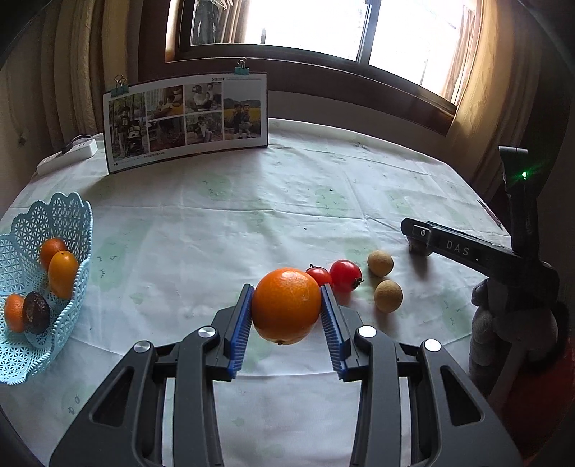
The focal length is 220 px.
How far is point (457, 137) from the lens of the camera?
677 millimetres

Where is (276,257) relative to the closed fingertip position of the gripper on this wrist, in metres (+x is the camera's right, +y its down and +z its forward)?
(-0.009, -0.015, 0.078)

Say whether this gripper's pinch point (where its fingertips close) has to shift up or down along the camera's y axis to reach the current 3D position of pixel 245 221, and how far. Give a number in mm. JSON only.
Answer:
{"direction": "up", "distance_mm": 50}

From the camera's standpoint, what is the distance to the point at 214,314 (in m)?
0.158

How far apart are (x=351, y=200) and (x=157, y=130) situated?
32.3cm

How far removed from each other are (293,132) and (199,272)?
0.375 m

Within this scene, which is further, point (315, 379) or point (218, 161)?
point (218, 161)

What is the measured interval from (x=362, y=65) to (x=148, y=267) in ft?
3.108

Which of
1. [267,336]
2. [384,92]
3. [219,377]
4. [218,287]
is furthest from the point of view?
[384,92]

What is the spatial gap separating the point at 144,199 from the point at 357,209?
0.921 feet

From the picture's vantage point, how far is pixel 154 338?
5.25 inches

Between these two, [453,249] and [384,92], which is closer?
[453,249]

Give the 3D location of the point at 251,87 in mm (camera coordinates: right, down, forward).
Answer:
(-60, -257, 318)

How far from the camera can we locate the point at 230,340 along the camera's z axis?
2.90 inches

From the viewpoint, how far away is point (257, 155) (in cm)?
35.3

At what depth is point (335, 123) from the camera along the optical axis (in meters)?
0.704

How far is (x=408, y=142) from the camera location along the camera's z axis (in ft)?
2.473

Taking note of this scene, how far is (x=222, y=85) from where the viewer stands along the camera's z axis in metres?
0.297

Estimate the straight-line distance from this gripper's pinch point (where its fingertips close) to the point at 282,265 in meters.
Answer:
0.072

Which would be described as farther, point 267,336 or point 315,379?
point 315,379

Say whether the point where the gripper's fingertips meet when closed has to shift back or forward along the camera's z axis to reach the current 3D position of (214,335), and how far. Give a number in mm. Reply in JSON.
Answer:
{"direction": "back", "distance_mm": 58}

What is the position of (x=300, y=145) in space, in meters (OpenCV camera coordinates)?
(0.029, -0.174, 0.402)

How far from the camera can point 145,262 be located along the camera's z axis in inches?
7.03

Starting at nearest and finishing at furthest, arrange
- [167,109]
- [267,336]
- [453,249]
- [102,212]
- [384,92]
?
1. [267,336]
2. [453,249]
3. [102,212]
4. [167,109]
5. [384,92]

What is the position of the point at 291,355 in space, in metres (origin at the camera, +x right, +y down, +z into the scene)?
(0.004, 0.087, 0.144)

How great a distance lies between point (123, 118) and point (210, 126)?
155mm

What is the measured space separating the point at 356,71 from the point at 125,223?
0.903m
